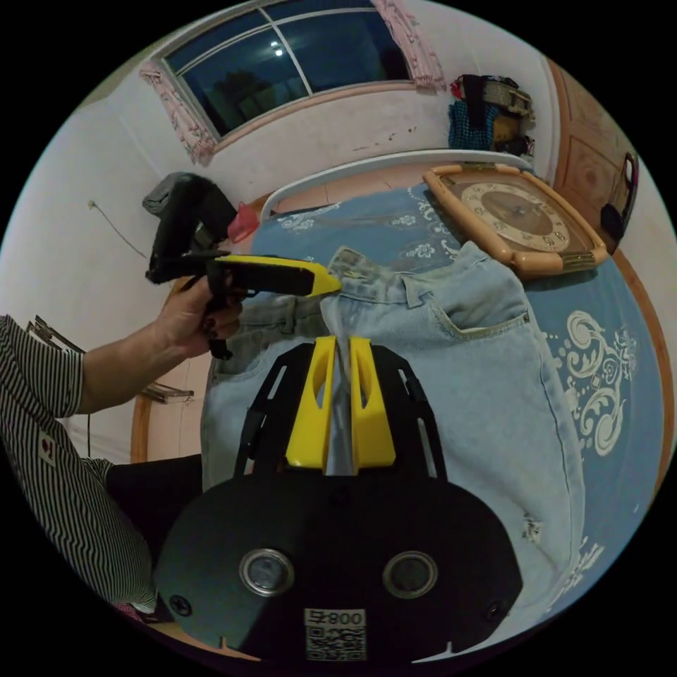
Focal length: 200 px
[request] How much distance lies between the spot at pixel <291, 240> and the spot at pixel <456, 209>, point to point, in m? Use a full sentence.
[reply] distance from the spot at pixel <291, 240> to the spot at pixel <456, 209> is roughly 0.461 meters
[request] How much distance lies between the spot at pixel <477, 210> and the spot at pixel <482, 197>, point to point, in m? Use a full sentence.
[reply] distance from the spot at pixel <477, 210> to the spot at pixel <482, 197> is roughly 0.092 meters
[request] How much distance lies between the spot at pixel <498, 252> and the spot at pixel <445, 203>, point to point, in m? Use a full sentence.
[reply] distance from the spot at pixel <498, 252> to the spot at pixel <445, 203> is roughly 0.197 meters
